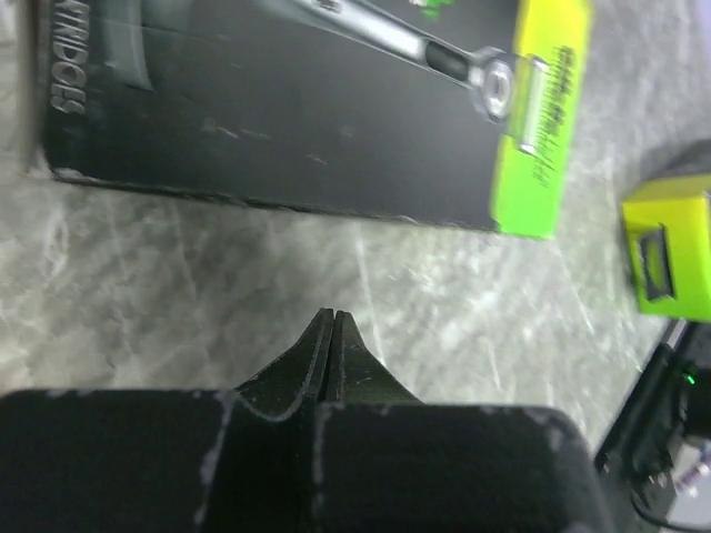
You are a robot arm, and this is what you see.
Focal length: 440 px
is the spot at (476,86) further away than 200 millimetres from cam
No.
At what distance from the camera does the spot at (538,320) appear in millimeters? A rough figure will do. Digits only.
271
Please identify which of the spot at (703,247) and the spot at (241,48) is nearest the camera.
spot at (241,48)
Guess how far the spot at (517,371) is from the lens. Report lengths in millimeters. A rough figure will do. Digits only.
261
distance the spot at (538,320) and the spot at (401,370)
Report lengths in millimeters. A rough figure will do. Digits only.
113
